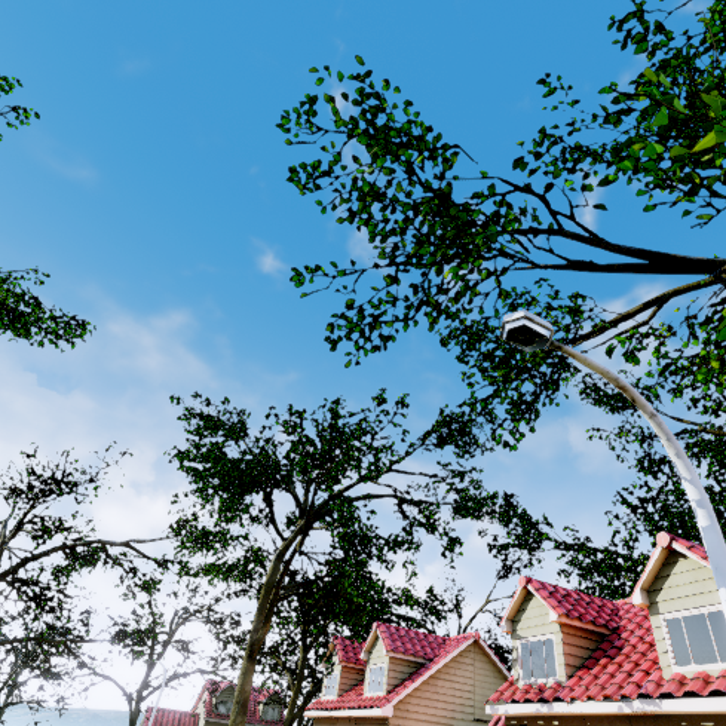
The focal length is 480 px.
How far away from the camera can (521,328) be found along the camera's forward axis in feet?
15.5

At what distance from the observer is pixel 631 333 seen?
8932mm

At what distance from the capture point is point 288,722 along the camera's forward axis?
37.2 meters

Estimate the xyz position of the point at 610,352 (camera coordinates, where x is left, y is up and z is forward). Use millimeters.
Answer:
(-4637, 217, 8451)

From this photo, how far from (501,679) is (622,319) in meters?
17.7

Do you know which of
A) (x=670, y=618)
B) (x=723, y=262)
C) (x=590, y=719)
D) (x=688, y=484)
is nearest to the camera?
(x=688, y=484)

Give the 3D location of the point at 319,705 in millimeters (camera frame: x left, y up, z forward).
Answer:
(1926, -16519, 23891)

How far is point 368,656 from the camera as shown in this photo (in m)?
22.2

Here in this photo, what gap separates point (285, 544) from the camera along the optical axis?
3683cm

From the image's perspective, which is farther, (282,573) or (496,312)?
(282,573)

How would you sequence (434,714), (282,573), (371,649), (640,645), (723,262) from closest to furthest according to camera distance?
(723,262)
(640,645)
(434,714)
(371,649)
(282,573)

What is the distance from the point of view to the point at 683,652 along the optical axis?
9908 millimetres

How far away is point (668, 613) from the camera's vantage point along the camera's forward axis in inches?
410

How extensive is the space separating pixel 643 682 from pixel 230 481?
3021 cm

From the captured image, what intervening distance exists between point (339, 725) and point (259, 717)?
37535mm

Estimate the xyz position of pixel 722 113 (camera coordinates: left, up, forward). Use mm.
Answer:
(-1741, 1210, 2110)

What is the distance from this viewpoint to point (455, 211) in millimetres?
6092

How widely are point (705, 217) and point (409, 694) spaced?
69.3ft

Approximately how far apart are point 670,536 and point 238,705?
97.5 ft

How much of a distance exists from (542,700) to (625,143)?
1457cm

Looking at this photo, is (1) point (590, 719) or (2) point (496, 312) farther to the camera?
(1) point (590, 719)

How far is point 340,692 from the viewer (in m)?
23.7

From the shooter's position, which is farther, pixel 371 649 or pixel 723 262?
pixel 371 649
